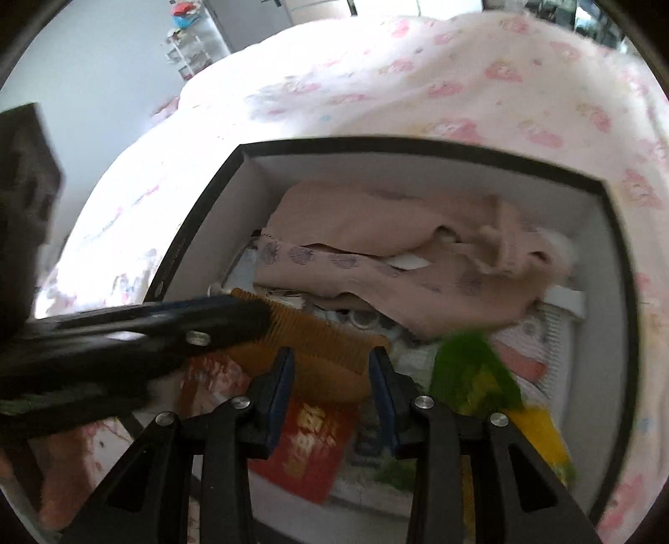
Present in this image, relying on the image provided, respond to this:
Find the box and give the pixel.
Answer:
(615, 268)

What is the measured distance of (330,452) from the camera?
0.128 meters

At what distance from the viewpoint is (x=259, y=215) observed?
23.6cm

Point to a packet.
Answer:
[473,373]

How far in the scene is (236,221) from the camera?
21.0 cm

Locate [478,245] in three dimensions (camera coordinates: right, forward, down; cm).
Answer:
(9.1, 14.0, -2.5)

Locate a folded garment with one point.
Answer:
[397,268]

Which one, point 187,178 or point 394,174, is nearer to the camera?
point 394,174

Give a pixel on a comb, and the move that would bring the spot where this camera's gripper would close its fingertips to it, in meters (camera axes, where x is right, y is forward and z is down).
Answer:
[326,343], offset (-0.003, 0.016, -0.003)

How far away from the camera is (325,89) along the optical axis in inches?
16.30

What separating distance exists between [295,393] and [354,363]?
4.1 centimetres

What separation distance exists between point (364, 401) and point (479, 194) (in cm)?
16.2

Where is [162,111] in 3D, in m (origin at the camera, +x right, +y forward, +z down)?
(-1.334, 1.358, -1.385)

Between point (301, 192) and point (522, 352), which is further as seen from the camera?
point (301, 192)

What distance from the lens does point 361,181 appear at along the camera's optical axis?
19.1 centimetres

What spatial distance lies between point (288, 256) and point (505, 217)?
5.67 inches

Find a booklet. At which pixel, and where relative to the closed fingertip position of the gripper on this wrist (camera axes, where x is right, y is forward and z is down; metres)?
(310, 444), offset (-0.014, 0.004, 0.058)

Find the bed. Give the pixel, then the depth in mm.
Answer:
(418, 84), 348 mm

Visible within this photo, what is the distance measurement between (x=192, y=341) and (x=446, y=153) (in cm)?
17.5

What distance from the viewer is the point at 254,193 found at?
22.2cm

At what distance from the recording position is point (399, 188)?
185mm

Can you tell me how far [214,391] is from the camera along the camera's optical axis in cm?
16.3

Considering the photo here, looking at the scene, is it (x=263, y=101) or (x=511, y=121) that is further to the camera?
(x=263, y=101)
